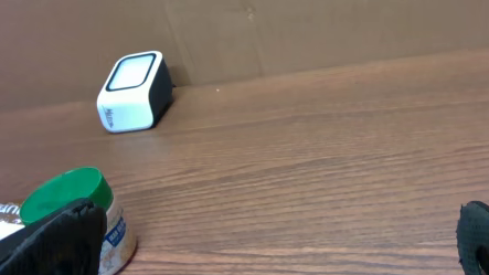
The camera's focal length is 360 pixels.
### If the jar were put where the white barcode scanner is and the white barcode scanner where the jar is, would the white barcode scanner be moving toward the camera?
yes

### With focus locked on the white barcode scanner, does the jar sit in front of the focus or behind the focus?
in front of the focus

